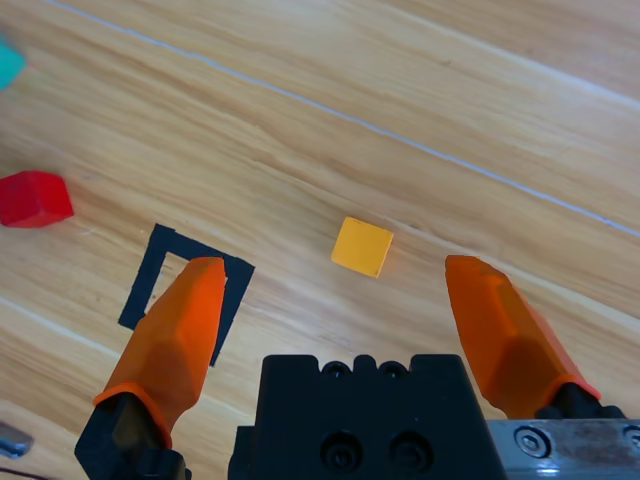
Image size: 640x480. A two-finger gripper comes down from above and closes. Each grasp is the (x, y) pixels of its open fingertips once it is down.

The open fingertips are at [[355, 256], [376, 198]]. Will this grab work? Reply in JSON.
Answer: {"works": false, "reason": "finger_hits_object"}

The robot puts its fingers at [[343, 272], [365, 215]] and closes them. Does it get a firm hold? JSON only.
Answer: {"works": true}

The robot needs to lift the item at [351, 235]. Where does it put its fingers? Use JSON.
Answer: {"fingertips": [[327, 233], [395, 259]]}

